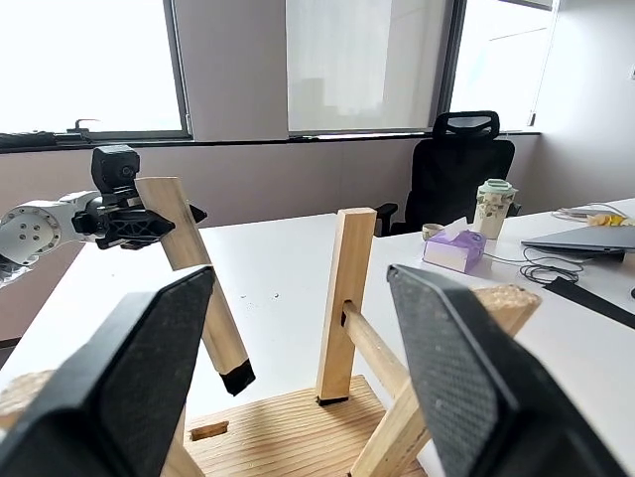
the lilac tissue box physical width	7.4 centimeters
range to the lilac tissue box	66.3 centimeters
